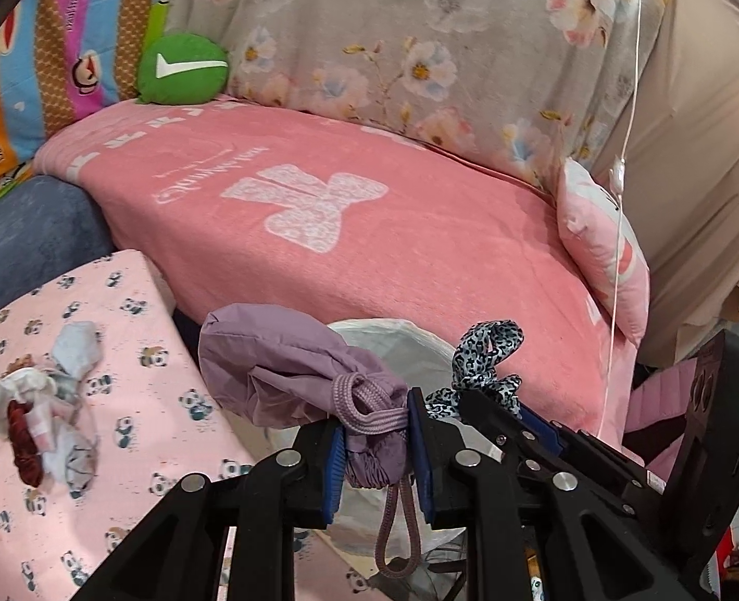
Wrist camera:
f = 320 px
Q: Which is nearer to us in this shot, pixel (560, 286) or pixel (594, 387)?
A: Pixel (594, 387).
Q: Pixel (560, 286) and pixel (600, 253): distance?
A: 122 millimetres.
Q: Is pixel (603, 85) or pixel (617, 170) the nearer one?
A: Pixel (617, 170).
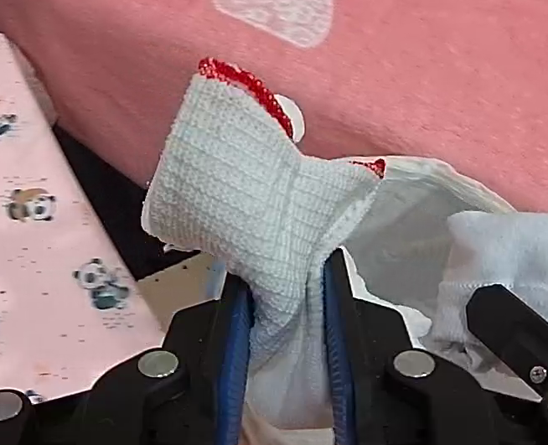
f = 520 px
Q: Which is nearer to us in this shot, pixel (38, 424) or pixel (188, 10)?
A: Pixel (38, 424).
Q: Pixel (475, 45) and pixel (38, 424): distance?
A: 481 millimetres.
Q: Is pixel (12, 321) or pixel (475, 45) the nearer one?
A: Pixel (12, 321).
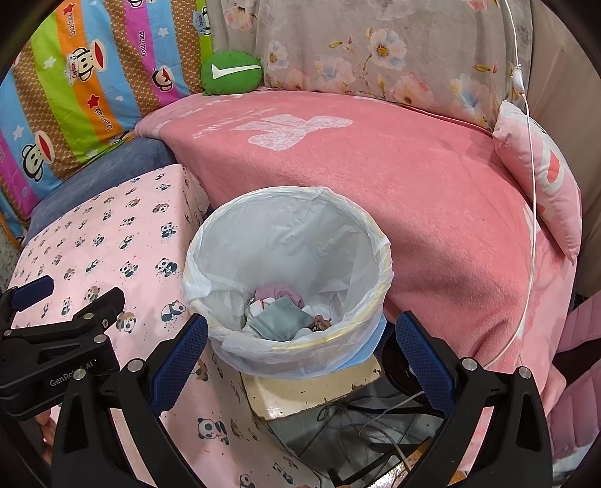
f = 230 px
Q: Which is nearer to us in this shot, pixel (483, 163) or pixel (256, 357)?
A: Pixel (256, 357).
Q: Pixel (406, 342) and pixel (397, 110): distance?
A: 789 millimetres.
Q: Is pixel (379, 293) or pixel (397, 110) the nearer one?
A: Pixel (379, 293).
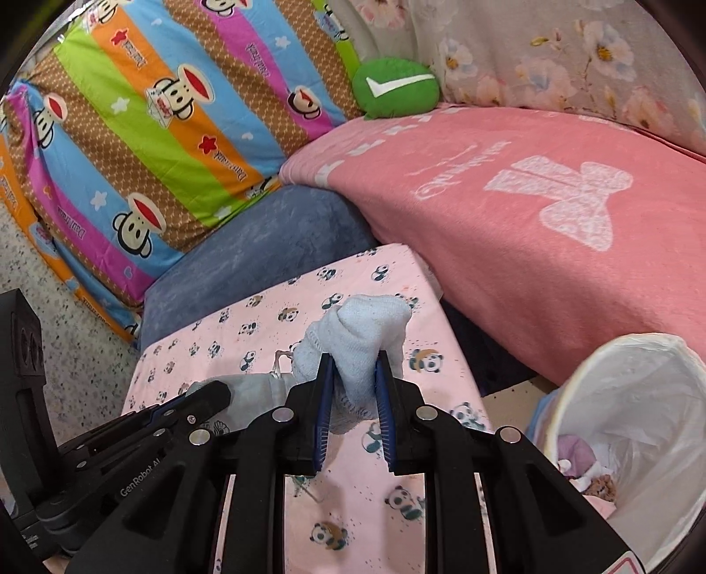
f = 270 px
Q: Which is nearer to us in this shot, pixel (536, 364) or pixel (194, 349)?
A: Pixel (536, 364).
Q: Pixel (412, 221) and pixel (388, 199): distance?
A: 69 millimetres.
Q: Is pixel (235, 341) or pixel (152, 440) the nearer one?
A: Pixel (152, 440).
